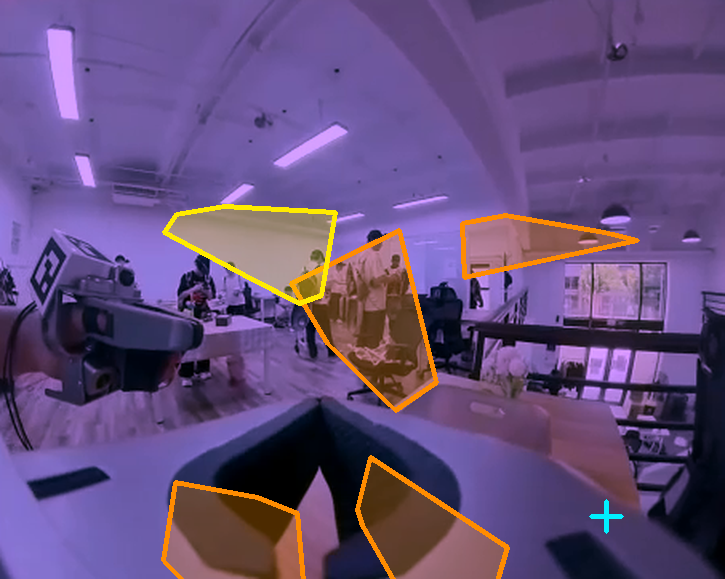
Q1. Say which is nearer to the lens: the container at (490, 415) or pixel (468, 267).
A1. container at (490, 415)

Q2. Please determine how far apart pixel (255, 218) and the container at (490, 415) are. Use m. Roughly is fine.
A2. 6.1

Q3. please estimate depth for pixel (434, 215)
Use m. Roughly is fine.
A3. 5.8

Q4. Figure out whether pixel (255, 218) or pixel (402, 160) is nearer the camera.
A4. pixel (402, 160)

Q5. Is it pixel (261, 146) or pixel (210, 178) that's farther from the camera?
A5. pixel (210, 178)

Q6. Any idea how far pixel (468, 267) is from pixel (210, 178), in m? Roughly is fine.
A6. 6.1

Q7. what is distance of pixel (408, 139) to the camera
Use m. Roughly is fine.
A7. 3.9

